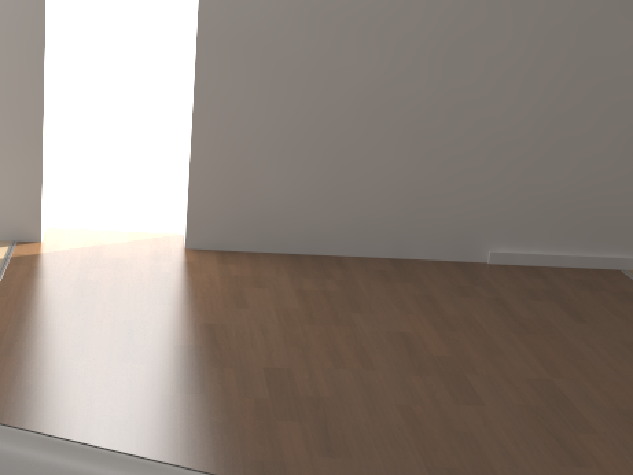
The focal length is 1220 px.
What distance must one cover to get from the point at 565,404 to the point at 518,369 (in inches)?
13.2

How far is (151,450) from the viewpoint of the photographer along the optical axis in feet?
11.9

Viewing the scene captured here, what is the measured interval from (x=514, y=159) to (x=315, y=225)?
1.01 metres

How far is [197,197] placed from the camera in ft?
19.2

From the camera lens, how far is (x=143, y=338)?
15.1 ft

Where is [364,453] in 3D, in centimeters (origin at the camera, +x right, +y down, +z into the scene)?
(15, 66, 375)

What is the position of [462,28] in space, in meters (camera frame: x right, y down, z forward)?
(0.67, -0.98, 5.83)

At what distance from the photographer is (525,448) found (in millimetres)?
3913

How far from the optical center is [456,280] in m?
5.77

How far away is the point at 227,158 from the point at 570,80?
167 cm

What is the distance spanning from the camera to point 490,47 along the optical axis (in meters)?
5.87

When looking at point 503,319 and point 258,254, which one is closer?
point 503,319

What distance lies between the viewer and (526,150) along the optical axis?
602 centimetres

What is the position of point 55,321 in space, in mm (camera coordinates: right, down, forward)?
(-1022, 331, 4699)

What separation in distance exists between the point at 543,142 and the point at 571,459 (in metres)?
2.46

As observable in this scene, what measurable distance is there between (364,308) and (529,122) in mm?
1396

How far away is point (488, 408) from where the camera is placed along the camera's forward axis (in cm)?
422

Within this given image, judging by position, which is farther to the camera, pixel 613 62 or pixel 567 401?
pixel 613 62

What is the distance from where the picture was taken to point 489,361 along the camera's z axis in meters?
4.69

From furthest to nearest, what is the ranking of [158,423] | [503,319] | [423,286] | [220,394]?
[423,286] → [503,319] → [220,394] → [158,423]

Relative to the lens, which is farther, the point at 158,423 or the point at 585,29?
the point at 585,29

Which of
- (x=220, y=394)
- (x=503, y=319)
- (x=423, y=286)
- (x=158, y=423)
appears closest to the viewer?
(x=158, y=423)

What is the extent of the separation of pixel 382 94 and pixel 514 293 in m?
1.12
